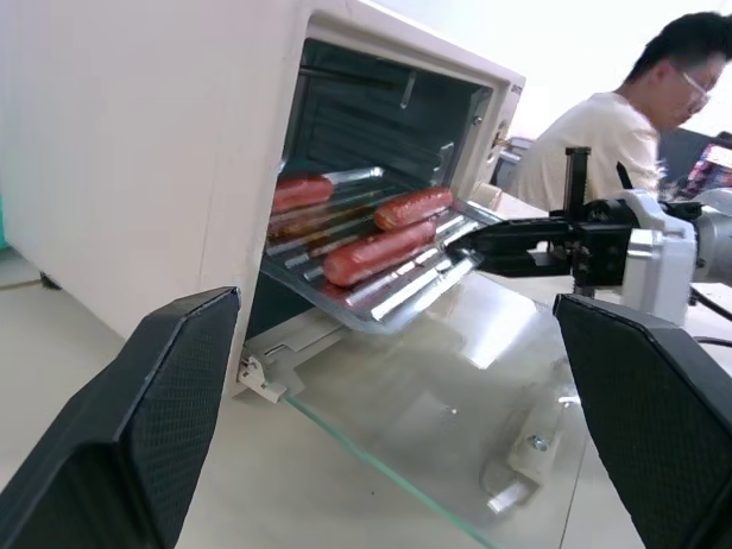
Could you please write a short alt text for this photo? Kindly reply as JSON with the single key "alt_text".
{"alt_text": "A robotic gripper holds a metal tray of food at the opening of a white countertop appliance, while a person in glasses sits in the background."}

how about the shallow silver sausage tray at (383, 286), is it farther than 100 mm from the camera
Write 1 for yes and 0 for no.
1

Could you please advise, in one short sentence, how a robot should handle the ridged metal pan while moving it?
Grip its edge firmly and keep it level so that nothing rolls off.

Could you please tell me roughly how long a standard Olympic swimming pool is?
50 metres

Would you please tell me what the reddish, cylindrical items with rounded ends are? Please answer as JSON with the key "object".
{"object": "sausages"}

